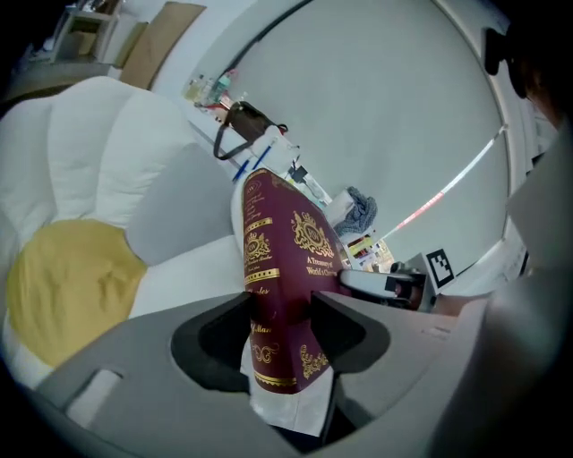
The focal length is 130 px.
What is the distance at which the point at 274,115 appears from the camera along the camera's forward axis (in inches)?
29.36

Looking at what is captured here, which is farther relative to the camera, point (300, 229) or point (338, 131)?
point (338, 131)

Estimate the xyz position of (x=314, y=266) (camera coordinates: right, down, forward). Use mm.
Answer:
(31, 43, 140)

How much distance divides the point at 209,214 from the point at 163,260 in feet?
0.541

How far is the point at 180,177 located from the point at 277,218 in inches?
12.85

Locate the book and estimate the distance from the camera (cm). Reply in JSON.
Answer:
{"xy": [281, 267], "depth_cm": 11.3}

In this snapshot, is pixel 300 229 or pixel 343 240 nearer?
pixel 300 229

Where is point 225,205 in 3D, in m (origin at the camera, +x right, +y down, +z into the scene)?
(-0.153, -0.054, 0.326)

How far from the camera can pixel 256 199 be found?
138 mm

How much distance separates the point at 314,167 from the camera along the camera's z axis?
871 millimetres

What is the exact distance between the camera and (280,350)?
89 millimetres

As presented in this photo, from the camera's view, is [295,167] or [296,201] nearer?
[296,201]

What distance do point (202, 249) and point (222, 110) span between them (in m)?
0.837

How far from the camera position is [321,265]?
0.150 meters

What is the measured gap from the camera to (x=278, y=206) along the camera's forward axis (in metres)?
0.140

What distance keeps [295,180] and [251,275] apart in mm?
917

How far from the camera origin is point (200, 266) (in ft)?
0.904

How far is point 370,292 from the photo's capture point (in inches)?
5.80
